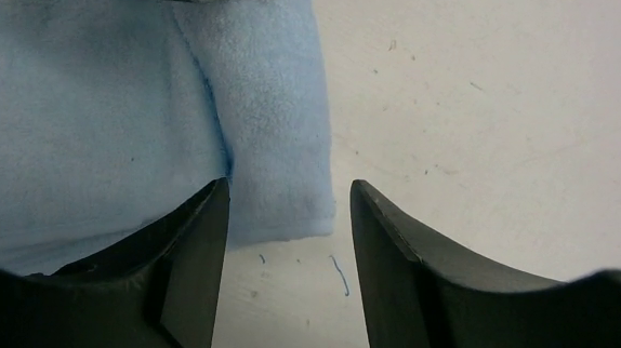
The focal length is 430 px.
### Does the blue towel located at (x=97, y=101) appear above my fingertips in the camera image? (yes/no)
yes

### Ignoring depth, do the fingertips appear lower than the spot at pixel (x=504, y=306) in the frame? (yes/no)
no

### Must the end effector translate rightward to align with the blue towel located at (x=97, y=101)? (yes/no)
no

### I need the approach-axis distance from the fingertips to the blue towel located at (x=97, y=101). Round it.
5 cm

